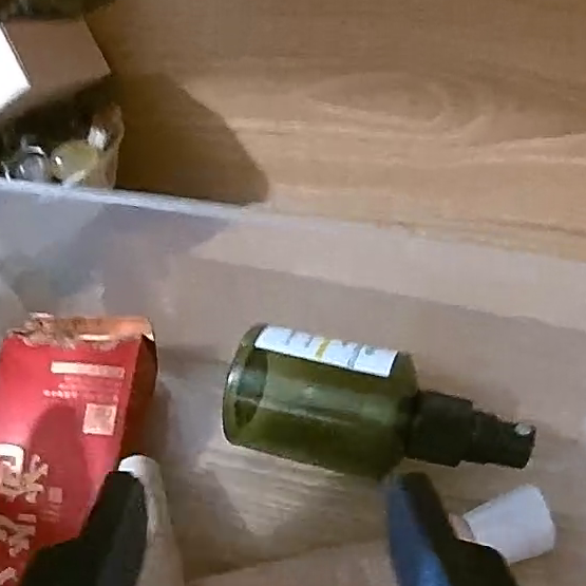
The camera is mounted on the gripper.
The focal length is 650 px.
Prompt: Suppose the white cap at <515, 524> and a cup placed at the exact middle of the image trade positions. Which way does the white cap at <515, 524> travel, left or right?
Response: left

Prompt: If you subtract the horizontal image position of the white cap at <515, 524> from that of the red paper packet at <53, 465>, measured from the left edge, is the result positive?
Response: no

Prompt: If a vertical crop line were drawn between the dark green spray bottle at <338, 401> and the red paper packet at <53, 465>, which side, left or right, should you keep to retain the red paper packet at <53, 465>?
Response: left

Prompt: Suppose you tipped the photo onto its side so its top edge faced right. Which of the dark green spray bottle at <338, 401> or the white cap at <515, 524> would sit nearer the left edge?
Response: the white cap

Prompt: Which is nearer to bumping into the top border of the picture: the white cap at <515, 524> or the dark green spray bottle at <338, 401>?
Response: the dark green spray bottle

